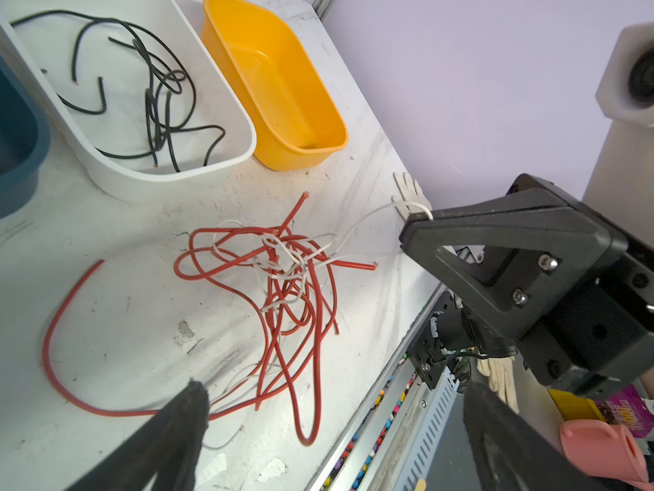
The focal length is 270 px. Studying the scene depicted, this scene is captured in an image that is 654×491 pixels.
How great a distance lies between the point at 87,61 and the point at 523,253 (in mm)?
430

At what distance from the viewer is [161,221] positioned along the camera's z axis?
29.0cm

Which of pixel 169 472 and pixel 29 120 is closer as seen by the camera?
pixel 169 472

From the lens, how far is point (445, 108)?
0.649 meters

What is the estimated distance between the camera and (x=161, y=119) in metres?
0.331

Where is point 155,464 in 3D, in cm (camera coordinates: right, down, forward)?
(-4.3, 5.1, 7.2)

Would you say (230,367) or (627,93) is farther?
(230,367)

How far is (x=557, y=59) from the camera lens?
19.65 inches

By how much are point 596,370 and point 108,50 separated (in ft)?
1.600

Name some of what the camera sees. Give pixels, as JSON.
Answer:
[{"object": "white cable", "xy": [283, 251]}]

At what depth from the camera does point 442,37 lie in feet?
1.983

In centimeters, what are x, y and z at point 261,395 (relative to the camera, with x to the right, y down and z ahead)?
(-6.5, 14.0, 28.1)

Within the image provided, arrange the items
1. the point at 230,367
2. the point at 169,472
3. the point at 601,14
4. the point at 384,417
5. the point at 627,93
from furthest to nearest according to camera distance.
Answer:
the point at 601,14
the point at 384,417
the point at 230,367
the point at 627,93
the point at 169,472

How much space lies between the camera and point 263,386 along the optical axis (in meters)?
0.287

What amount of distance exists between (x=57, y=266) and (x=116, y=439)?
13.4cm

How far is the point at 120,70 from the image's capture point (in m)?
0.320

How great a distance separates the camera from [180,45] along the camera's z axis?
334 millimetres

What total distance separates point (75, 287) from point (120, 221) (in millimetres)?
65
